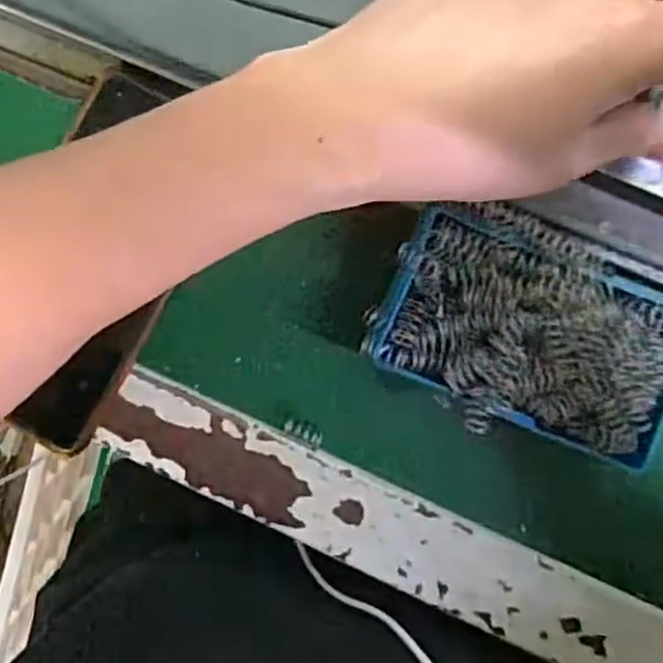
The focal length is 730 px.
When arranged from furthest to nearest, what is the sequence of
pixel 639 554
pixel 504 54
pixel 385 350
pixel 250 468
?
pixel 639 554
pixel 250 468
pixel 385 350
pixel 504 54

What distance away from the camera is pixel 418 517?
1.151 ft

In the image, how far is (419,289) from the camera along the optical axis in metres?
0.310

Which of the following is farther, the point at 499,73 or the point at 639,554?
the point at 639,554

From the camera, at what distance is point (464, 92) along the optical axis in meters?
0.198

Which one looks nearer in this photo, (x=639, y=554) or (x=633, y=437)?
(x=633, y=437)

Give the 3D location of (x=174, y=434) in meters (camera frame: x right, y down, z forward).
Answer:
(-0.072, 0.046, 0.342)

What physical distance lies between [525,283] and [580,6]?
0.409ft

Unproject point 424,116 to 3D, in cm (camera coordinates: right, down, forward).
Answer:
(2.6, -5.9, 20.1)

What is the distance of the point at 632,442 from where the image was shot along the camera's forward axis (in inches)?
12.70

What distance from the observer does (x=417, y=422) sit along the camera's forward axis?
352 mm

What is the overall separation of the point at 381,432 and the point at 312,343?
49 mm

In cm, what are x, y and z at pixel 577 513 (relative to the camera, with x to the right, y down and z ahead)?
(13.7, 9.9, 47.6)

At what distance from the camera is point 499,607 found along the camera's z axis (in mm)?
358

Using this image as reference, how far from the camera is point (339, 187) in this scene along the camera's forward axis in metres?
0.209

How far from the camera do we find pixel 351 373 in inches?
13.68

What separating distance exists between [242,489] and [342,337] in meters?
0.082

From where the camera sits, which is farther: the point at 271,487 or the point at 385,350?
the point at 271,487

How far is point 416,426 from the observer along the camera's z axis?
0.352m

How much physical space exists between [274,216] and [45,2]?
0.544 feet

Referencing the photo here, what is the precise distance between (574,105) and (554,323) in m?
0.117

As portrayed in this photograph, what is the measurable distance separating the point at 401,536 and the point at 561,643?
78mm

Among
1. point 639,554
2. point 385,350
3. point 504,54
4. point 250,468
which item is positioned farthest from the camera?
point 639,554
